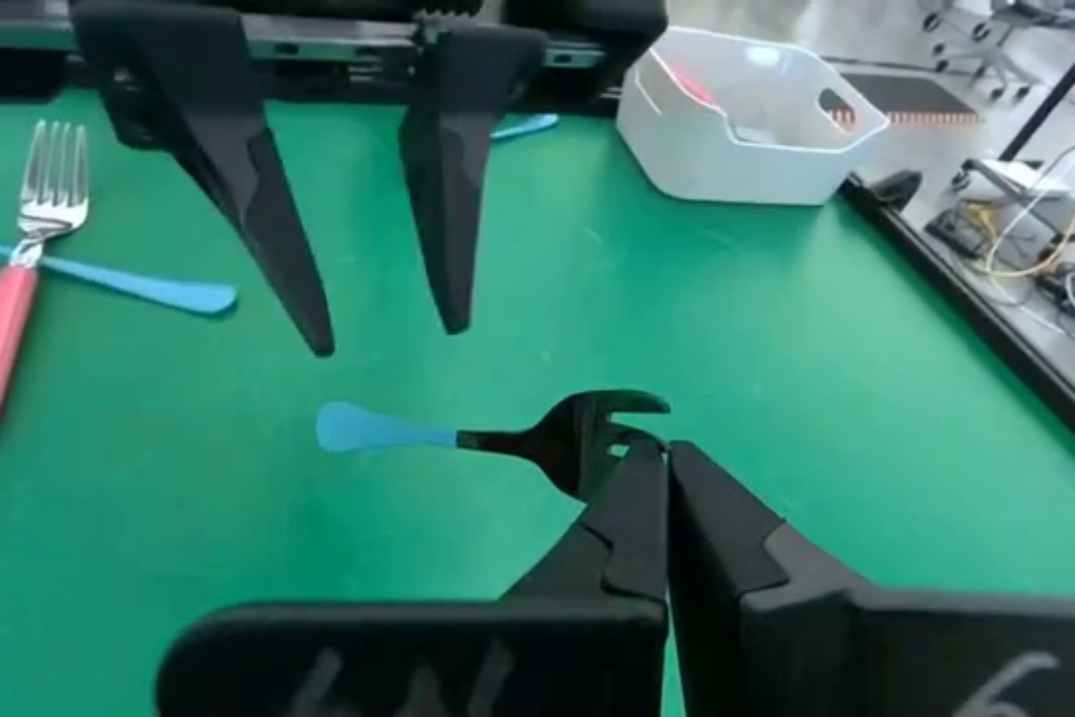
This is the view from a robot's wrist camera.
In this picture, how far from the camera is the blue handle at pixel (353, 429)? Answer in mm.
295 millimetres

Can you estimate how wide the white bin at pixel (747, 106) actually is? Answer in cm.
21.0 centimetres

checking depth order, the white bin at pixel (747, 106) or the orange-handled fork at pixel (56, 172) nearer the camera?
the orange-handled fork

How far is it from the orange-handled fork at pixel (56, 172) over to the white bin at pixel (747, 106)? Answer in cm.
53.7 centimetres

